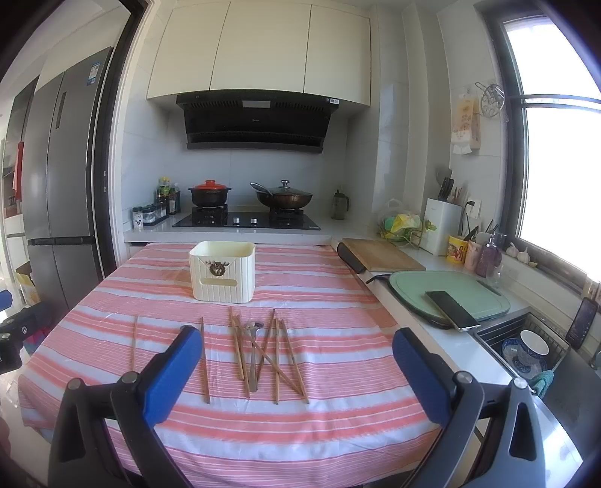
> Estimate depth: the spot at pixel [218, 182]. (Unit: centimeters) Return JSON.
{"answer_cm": 141.0}
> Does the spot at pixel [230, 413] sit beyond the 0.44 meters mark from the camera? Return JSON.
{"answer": false}
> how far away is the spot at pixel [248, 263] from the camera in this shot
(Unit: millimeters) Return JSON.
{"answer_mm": 533}
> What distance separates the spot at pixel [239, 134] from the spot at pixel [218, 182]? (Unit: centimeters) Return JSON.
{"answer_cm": 35.4}
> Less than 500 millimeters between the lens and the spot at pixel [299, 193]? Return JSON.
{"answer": false}
